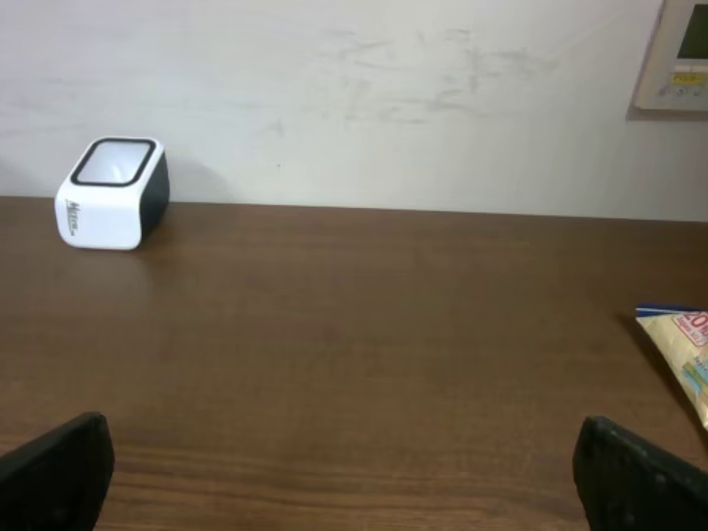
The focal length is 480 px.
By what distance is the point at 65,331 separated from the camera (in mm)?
387

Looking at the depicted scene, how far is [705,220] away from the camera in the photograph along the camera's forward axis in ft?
2.106

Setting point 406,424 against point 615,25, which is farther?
point 615,25

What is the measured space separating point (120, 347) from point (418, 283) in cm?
27.2

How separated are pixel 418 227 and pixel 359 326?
0.693 feet

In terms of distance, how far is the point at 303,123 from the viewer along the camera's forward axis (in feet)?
1.914

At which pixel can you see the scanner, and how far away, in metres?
[111,193], 0.483 metres

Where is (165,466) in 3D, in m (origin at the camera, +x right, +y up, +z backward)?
(-0.113, -0.121, -0.282)

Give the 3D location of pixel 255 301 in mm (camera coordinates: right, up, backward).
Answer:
(-89, -33, -434)

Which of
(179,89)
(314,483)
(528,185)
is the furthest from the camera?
(528,185)

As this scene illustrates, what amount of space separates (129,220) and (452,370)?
1.167 feet

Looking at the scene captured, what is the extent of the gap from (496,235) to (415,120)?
17.0 centimetres

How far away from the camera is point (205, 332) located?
1.290 ft

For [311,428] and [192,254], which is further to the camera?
[192,254]

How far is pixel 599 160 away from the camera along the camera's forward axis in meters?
0.604

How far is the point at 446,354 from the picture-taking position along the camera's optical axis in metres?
0.383

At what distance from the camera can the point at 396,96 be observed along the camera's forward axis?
22.43 inches

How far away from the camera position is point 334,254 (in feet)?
1.700
